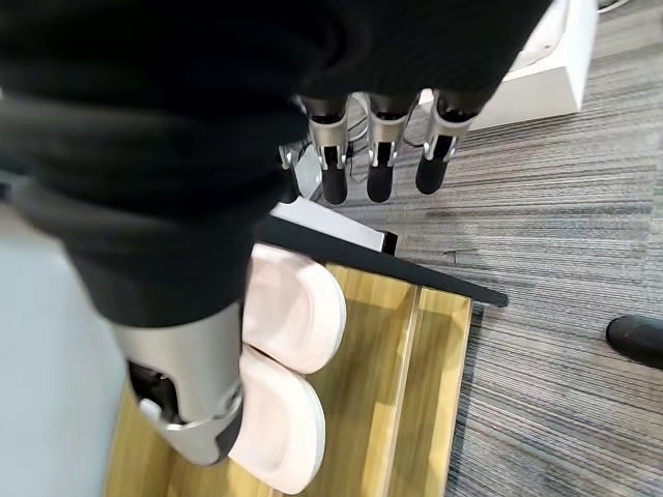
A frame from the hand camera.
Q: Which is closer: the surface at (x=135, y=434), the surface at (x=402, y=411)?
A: the surface at (x=135, y=434)
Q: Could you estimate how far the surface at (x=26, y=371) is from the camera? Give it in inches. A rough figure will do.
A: 13 inches
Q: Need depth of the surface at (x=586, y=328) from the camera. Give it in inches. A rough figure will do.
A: 19 inches
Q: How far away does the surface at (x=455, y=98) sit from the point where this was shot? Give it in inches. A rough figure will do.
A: 3 inches
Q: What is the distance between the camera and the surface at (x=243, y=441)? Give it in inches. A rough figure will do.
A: 11 inches
